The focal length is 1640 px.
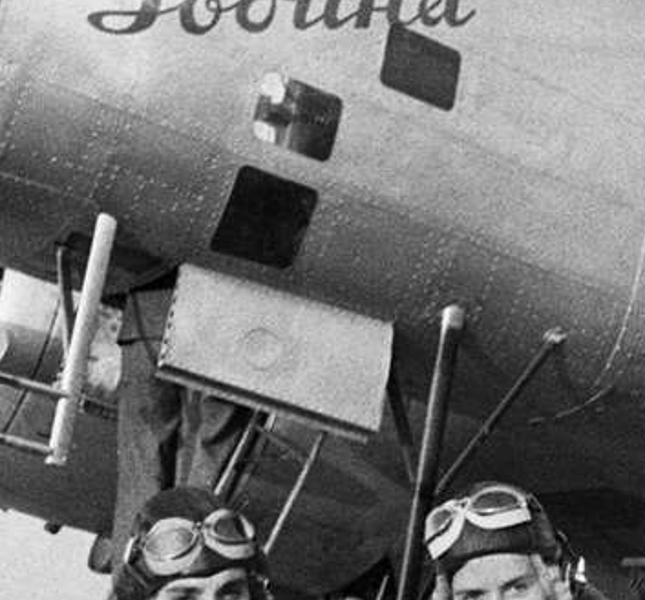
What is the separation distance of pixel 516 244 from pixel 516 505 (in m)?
2.76

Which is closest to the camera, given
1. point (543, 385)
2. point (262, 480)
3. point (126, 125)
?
point (126, 125)

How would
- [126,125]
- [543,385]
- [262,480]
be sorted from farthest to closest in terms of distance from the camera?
[262,480], [543,385], [126,125]

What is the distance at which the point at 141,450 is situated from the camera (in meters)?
5.80

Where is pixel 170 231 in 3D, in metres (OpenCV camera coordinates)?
(-0.50, -0.23, 5.44)

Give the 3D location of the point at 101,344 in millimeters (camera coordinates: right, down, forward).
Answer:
(-1050, 213, 7826)

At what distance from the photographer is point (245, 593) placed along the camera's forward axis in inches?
127

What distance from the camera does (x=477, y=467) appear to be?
7212 millimetres

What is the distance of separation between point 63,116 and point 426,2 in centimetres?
132

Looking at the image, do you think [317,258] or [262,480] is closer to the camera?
[317,258]

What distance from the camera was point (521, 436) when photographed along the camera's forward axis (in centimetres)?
662

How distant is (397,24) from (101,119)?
1.07 metres

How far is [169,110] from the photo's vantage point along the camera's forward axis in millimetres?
5274

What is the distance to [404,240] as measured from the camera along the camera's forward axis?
5.59m

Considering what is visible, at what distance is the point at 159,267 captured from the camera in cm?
568

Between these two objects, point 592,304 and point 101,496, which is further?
point 101,496

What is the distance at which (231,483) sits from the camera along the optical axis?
18.4ft

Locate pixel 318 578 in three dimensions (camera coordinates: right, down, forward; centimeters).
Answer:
(-2, 143, 840)

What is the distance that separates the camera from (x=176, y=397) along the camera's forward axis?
5.78 m

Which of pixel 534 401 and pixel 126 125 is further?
pixel 534 401

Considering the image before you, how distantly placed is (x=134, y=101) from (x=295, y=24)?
1.99ft

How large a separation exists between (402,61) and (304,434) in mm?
2541

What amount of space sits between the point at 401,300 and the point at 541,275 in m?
0.52
